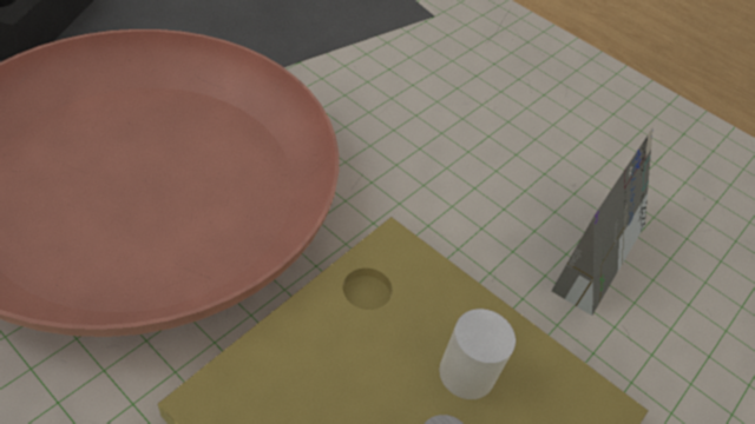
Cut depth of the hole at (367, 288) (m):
0.007
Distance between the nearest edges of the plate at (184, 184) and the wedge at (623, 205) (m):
0.131
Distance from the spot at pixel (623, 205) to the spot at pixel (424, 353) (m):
0.141
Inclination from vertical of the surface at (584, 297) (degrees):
0
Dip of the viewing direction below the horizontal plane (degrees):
49
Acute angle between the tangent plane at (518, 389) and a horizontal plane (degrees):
0
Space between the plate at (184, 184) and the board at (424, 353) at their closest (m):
0.012
